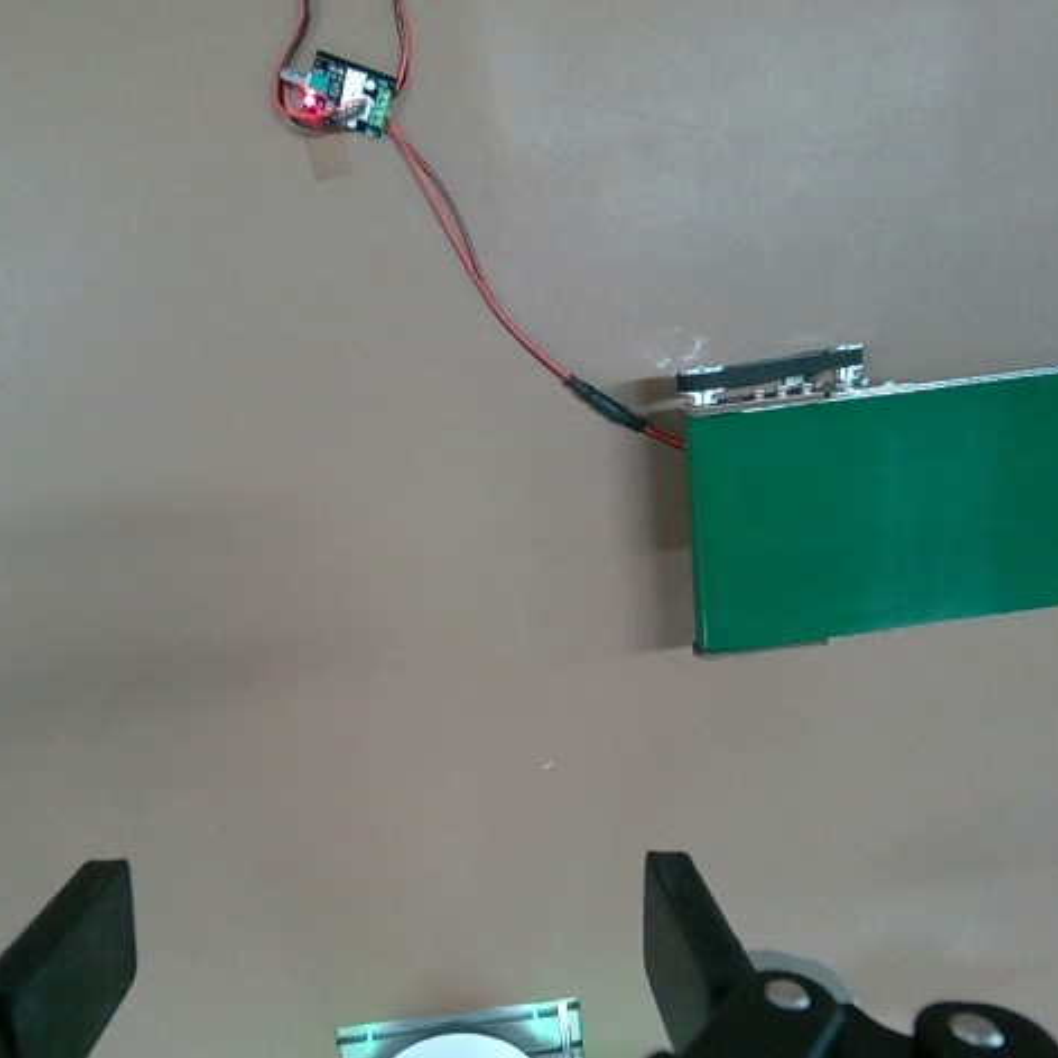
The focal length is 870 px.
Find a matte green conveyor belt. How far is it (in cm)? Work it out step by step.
Location: (924, 505)
Edges: (913, 386), (942, 619)
Apparent span = sqrt((942 - 913)^2 + (619 - 386)^2) = 235 px
Physical span ≈ 14.7 cm
Distance from the camera = focal length * physical span / apparent span = 870 * 14.7 / 235 = 54.4 cm
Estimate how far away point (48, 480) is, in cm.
56.6
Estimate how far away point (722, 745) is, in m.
0.638
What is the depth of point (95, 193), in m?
0.522
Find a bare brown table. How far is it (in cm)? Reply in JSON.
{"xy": [175, 563], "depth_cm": 58.4}
